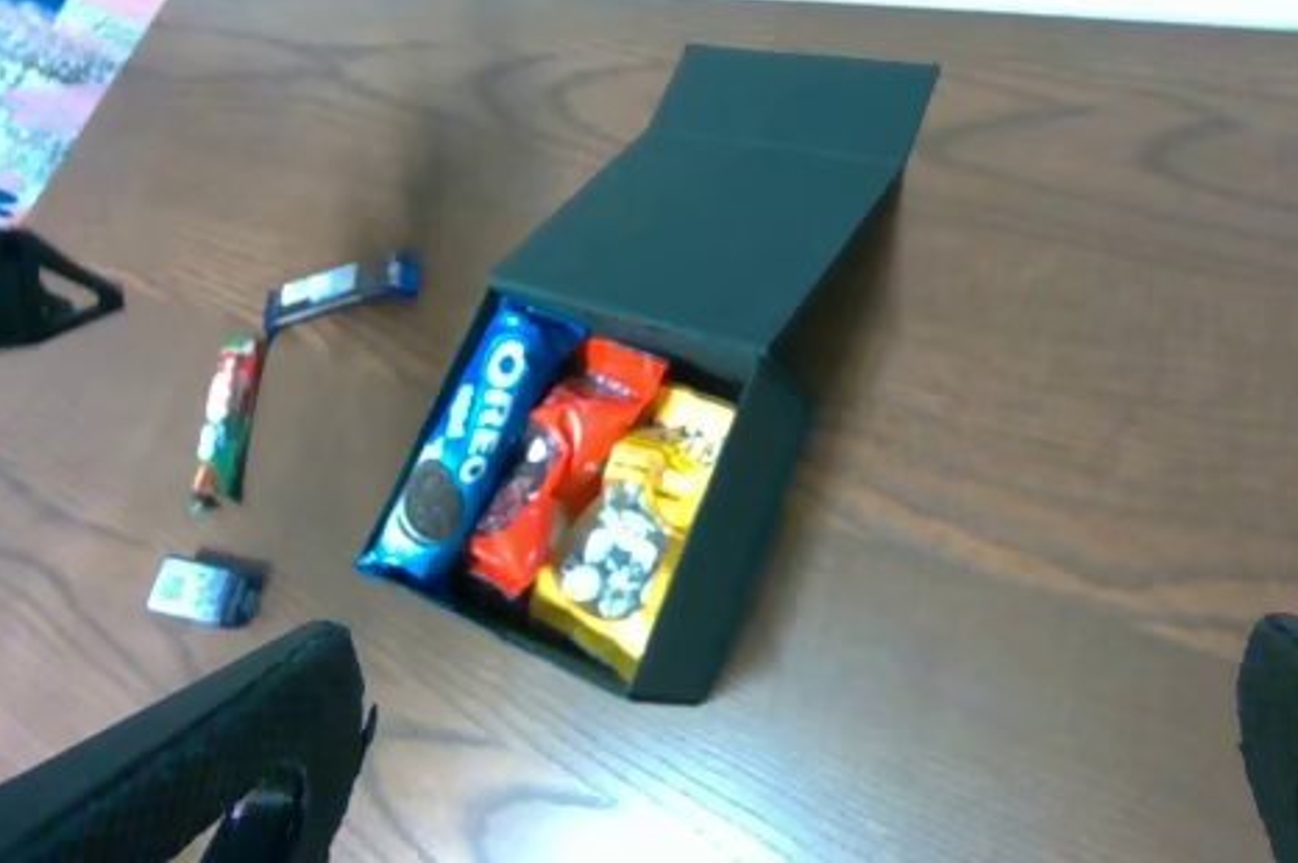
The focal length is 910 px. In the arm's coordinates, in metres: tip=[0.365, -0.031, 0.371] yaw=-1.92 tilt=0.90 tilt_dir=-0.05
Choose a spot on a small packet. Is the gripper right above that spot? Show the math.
Small packet: at (594, 405)
Spot straight below the gripper: (1067, 743)
Offset right in the picture ≈ -0.238 m
Offset up in the picture ≈ 0.178 m
Picture right, in the arm's axes = (cos(yaw), sin(yaw)) = (cos(-1.92), sin(-1.92)) = (-0.342, -0.940)
Picture up, in the arm's axes = (-sin(yaw), cos(yaw)) = (0.940, -0.342)
Move = offset right × picture right + offset up × picture up = -0.238 × (-0.342, -0.940) + 0.178 × (0.940, -0.342) = (0.249, 0.163) m
New position = tip + move = (0.365, -0.031) + (0.249, 0.163) = (0.614, 0.132) m
Length of the move = √(0.249² + 0.163²) = 0.298 m
Lined up (within 0.02 m)? 0.298 ≥ 0.02, so no
